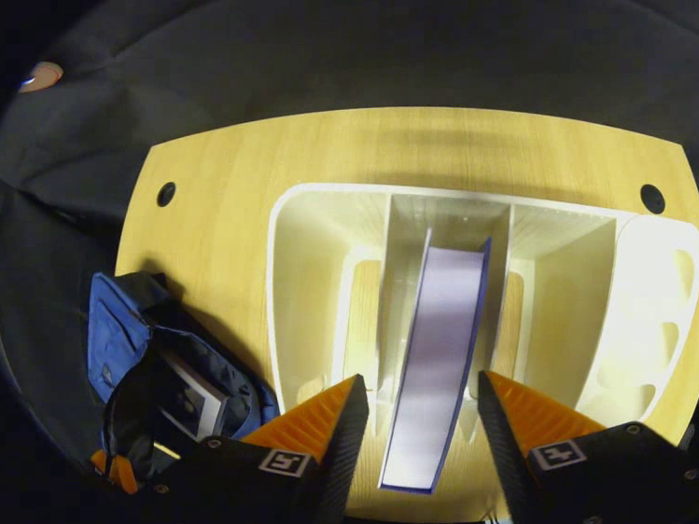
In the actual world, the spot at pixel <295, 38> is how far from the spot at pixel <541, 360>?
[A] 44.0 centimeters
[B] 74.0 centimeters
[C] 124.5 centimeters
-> [A] 44.0 centimeters
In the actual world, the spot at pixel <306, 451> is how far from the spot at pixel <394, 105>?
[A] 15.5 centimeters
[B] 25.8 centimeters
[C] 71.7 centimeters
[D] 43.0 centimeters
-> [D] 43.0 centimeters
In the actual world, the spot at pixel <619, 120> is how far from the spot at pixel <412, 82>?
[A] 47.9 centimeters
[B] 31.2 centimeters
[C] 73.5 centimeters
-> [B] 31.2 centimeters
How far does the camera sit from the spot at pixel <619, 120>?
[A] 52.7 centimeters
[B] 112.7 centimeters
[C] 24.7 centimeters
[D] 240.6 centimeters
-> [C] 24.7 centimeters
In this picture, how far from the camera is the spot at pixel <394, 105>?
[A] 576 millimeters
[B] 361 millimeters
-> [B] 361 millimeters
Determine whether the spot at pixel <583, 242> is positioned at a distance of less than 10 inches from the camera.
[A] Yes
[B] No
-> [A] Yes
